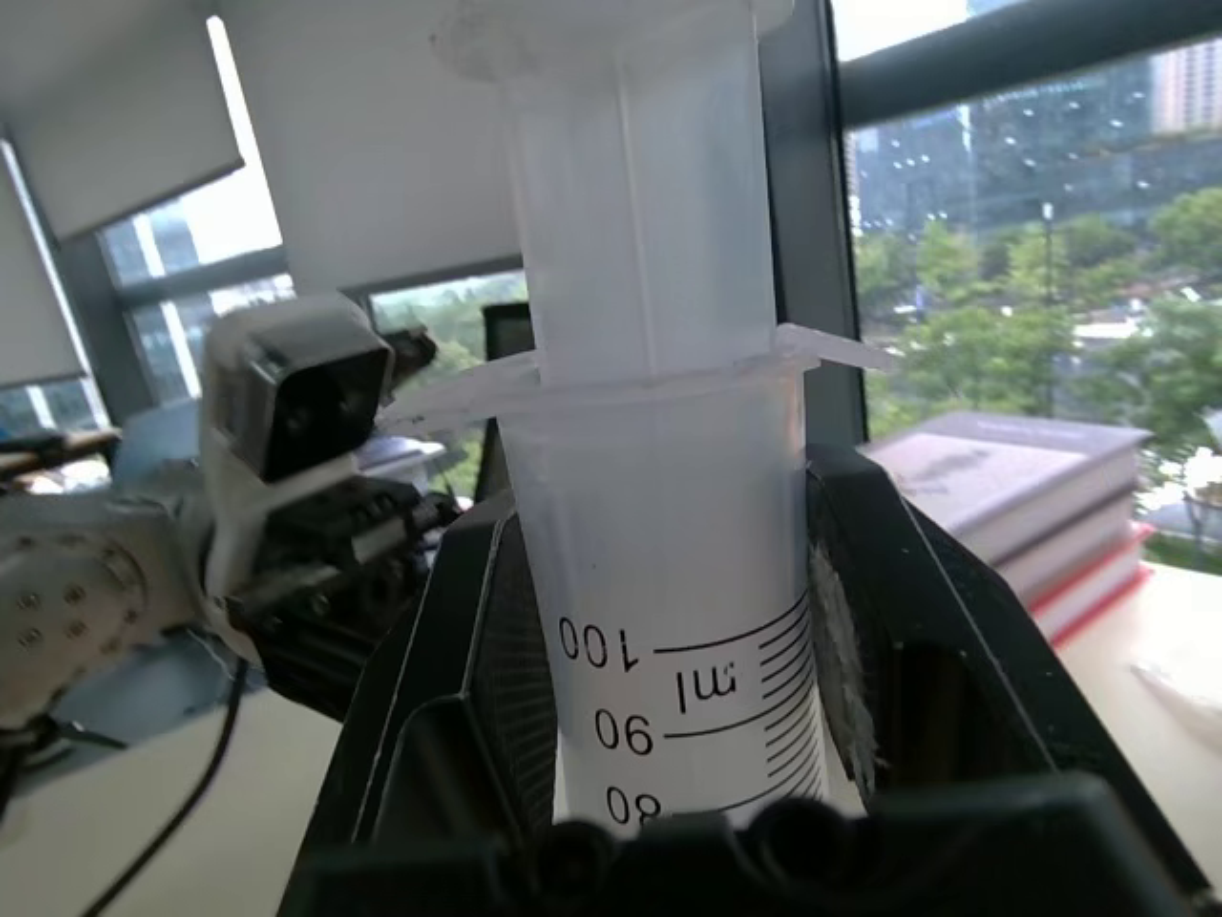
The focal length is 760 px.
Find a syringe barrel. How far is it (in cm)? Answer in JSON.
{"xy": [659, 505], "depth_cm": 7.6}
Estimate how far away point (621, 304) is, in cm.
7.4
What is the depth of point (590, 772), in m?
0.089
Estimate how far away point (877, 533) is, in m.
0.074
